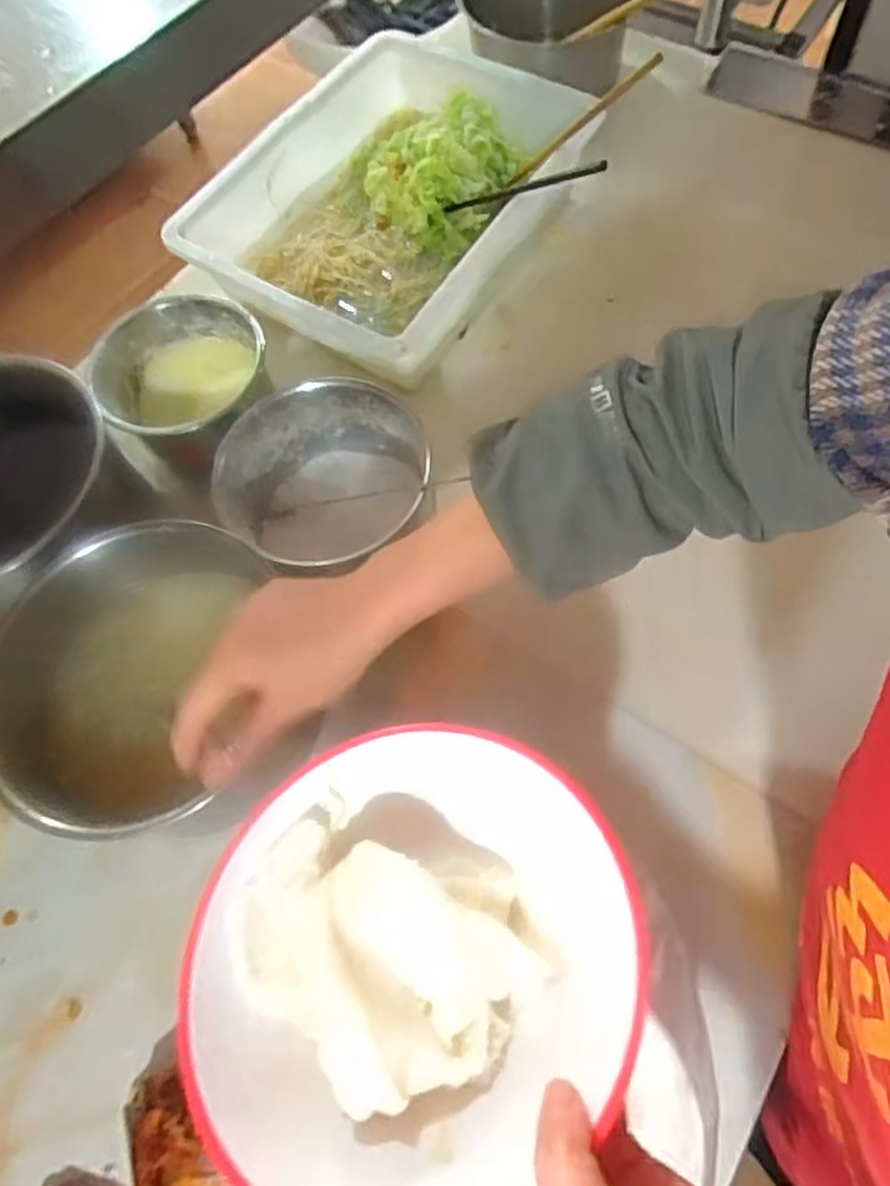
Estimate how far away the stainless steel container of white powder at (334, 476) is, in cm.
61.5
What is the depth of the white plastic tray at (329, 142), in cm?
74.4
